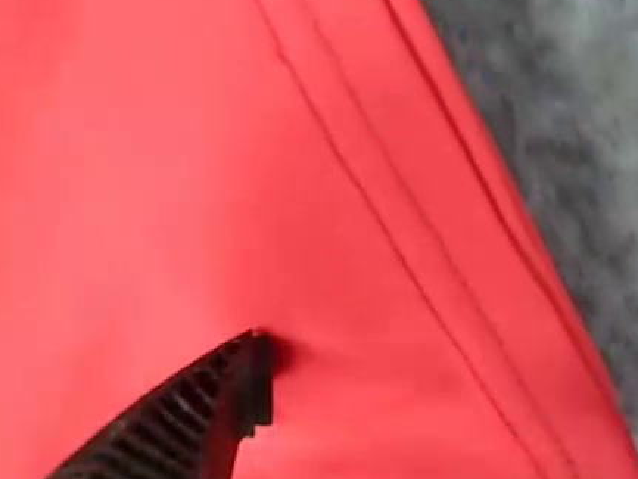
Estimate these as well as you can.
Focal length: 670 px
[INFO] point x=209, y=254 depth from viewpoint (mm): 133
[INFO] camera range gap point x=498, y=199 over point x=151, y=451 (mm): 27
[INFO] point x=565, y=193 distance from lens (mm): 125
[INFO] point x=205, y=30 distance from lens (mm): 129
[INFO] estimated depth of point x=433, y=273 (mm): 125
